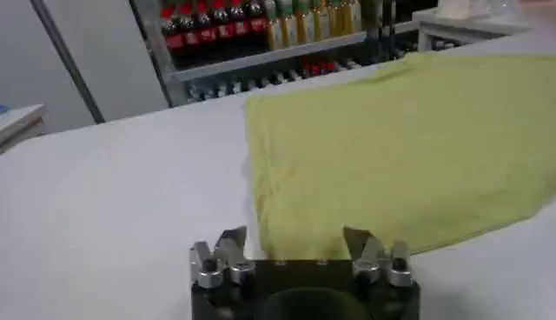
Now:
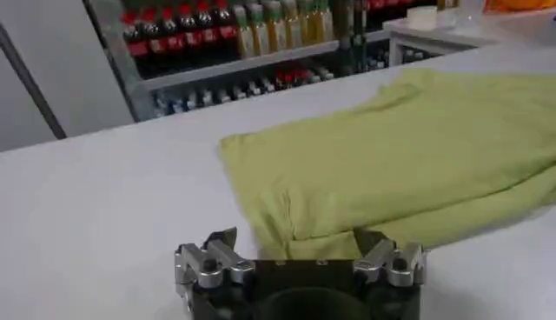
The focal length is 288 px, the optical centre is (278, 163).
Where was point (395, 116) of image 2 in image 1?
[418, 99]
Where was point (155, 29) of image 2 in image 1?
[191, 22]
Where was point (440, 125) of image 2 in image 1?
[461, 107]
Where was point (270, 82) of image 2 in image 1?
[297, 73]
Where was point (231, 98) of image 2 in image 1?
[259, 87]
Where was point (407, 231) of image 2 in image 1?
[421, 192]
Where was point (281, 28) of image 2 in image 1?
[310, 20]
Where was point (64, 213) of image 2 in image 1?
[125, 177]
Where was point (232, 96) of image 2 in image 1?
[260, 85]
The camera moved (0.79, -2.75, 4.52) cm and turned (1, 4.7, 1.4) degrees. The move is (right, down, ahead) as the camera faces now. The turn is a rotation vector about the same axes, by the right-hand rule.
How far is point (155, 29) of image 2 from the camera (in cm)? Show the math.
Match in image 1: (191, 22)
Lens distortion: small
Without the rotation = (191, 22) rotated by (-1, -4.7, -1.4) degrees = (162, 27)
Disparity in x = 162 - 155 = 7 px, too small to triangulate
Estimated depth ≈ 111.8 cm
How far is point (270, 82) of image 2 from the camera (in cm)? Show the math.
Match in image 1: (297, 73)
Lens distortion: small
Without the rotation = (297, 73) rotated by (-1, -4.7, -1.4) degrees = (271, 78)
Disparity in y = 78 - 82 = -4 px, too small to triangulate
Estimated depth ≈ 140.3 cm
